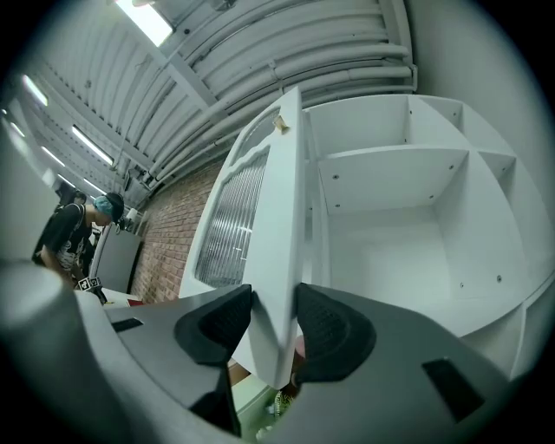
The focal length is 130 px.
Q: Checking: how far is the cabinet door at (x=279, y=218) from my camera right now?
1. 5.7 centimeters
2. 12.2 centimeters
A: 2
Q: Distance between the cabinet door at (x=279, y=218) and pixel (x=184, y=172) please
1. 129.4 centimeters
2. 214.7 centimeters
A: 2
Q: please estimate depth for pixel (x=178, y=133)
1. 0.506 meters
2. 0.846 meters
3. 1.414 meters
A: 3
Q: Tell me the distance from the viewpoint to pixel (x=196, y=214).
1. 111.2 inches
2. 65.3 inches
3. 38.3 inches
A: 3
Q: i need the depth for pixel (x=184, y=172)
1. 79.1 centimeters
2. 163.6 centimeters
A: 2
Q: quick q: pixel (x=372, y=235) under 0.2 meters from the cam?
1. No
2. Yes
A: 1
